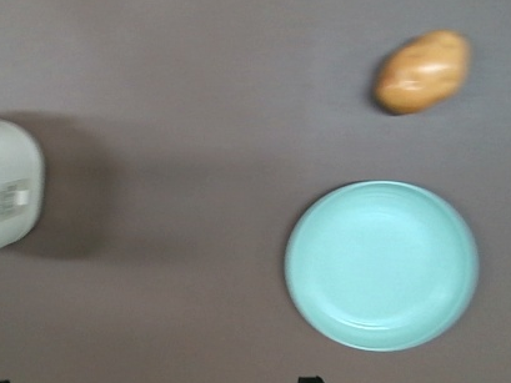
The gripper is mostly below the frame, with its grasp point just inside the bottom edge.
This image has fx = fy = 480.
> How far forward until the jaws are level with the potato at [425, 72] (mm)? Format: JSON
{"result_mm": 342}
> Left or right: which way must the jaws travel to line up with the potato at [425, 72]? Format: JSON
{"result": "right"}
